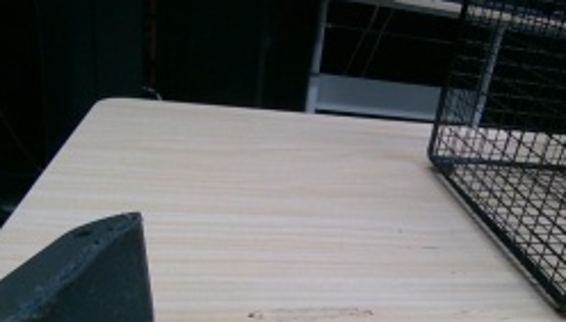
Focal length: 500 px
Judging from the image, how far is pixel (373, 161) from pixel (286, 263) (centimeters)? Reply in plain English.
They're about 17.6 cm apart.

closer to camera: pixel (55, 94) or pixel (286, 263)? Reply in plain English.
Should be pixel (286, 263).

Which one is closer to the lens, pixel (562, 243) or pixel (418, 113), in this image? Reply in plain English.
Looks like pixel (562, 243).

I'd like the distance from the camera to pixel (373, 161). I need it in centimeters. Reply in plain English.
It's roughly 40.9 cm from the lens.

